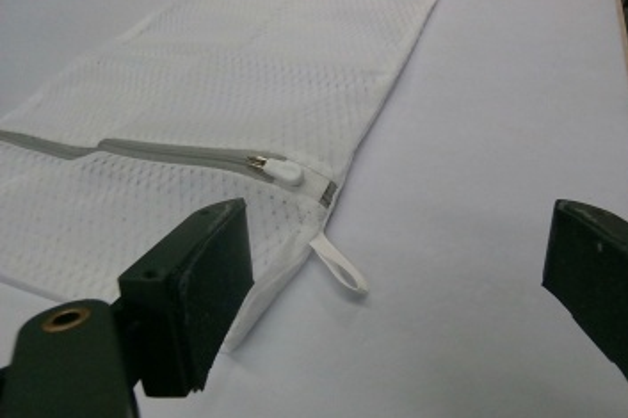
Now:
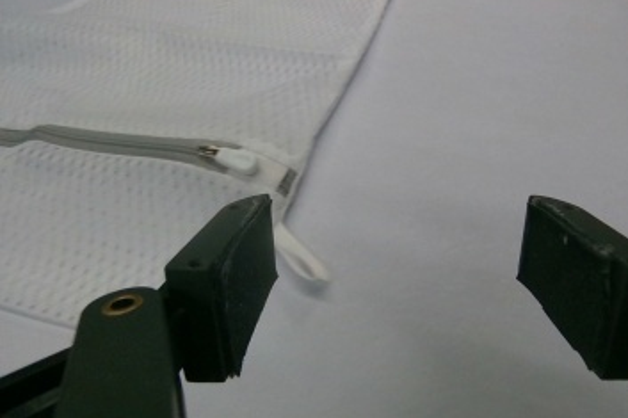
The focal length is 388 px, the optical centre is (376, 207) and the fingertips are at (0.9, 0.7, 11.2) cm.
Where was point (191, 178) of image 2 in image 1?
[239, 187]
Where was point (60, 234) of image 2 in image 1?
[119, 235]
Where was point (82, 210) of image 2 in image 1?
[139, 213]
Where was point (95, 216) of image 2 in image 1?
[150, 219]
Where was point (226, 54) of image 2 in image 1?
[273, 70]
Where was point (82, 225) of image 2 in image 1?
[139, 226]
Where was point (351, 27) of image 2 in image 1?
[390, 43]
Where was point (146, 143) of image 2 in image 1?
[200, 153]
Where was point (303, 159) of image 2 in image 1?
[343, 172]
